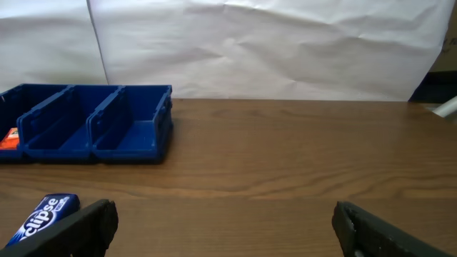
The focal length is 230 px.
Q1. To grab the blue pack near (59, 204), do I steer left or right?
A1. left

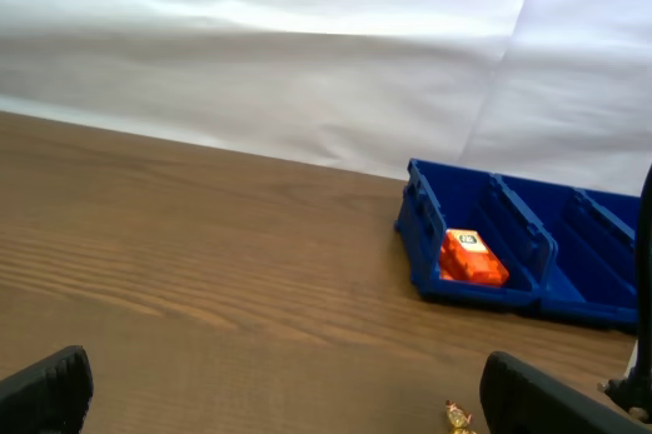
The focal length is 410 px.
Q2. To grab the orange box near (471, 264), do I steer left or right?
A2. right

